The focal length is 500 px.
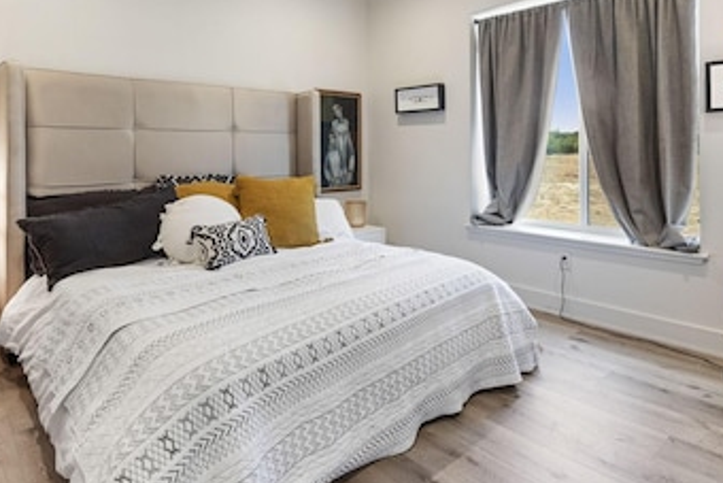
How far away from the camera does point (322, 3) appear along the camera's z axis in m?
4.21

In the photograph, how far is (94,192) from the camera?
297 cm

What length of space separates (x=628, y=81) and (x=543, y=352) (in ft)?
5.76

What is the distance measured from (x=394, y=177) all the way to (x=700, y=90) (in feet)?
7.96

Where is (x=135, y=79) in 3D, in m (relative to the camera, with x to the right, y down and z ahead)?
(-1.50, -1.08, 3.11)

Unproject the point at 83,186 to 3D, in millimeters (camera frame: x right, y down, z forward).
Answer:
(-1702, -356, 2967)

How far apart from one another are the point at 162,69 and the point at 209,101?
390 millimetres

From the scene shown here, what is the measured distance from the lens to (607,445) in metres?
2.25

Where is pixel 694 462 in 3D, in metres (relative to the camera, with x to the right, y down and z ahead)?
(1.27, 0.82, 2.13)

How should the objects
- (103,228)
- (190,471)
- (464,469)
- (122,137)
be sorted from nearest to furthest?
1. (190,471)
2. (464,469)
3. (103,228)
4. (122,137)

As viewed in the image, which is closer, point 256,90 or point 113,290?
point 113,290

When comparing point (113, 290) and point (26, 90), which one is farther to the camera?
point (26, 90)

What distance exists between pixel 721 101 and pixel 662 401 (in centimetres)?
165

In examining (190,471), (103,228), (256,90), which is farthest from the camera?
(256,90)

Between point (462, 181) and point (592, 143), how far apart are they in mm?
1061

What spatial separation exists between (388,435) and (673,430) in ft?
4.08

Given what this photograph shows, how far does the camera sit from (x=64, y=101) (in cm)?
283

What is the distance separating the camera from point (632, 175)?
3.21 metres

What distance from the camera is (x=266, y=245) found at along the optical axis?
2.86 metres

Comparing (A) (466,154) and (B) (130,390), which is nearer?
(B) (130,390)

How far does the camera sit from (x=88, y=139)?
2.95 meters

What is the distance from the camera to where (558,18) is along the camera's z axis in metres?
3.39

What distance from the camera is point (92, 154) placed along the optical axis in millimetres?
2976
